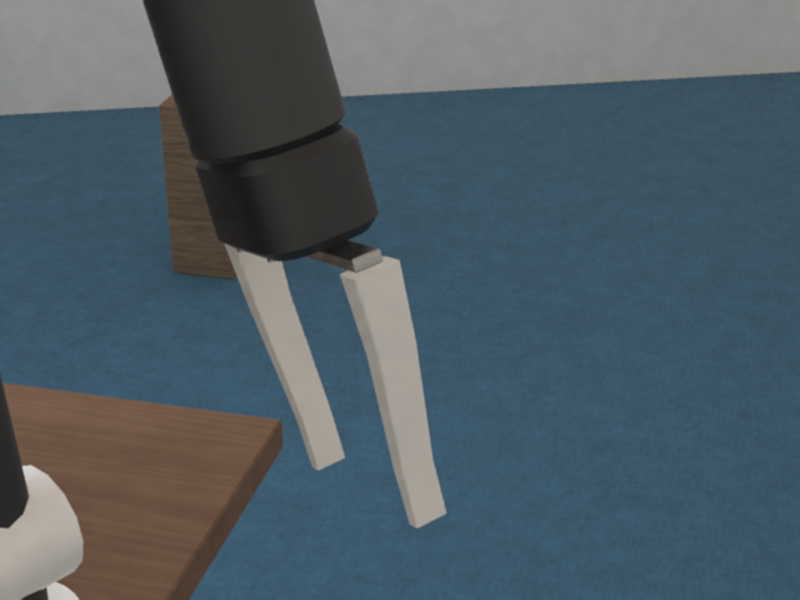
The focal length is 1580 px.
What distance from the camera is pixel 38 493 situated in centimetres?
101.5

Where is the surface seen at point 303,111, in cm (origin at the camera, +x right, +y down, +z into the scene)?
(-3.9, -7.7, 64.4)

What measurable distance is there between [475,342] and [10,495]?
1966mm

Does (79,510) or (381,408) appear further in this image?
(79,510)

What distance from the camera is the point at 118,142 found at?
3.84 meters

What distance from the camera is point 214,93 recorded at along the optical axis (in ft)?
2.09

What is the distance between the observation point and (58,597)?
3.507 feet

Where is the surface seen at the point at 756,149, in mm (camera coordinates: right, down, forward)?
(849, -358, 3750)

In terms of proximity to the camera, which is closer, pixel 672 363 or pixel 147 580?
pixel 147 580

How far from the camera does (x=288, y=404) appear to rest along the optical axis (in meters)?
2.73

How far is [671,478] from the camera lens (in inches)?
98.83

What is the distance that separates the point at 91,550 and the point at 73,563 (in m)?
0.15

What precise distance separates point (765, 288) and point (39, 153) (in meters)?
1.75

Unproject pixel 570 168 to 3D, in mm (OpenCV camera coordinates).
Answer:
(396, -305, 3658)

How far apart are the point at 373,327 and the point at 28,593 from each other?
1.569 ft

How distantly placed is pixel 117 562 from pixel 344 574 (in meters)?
1.16

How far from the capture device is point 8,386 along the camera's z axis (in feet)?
4.57

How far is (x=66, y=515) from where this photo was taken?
1017 mm

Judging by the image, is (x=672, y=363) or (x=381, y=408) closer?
(x=381, y=408)

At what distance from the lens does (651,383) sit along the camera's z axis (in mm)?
2777

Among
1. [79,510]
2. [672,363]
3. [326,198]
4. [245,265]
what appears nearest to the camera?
[326,198]

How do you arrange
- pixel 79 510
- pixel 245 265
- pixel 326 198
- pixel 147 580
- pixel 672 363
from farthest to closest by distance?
pixel 672 363 > pixel 79 510 > pixel 147 580 > pixel 245 265 > pixel 326 198

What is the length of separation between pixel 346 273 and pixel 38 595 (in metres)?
0.49
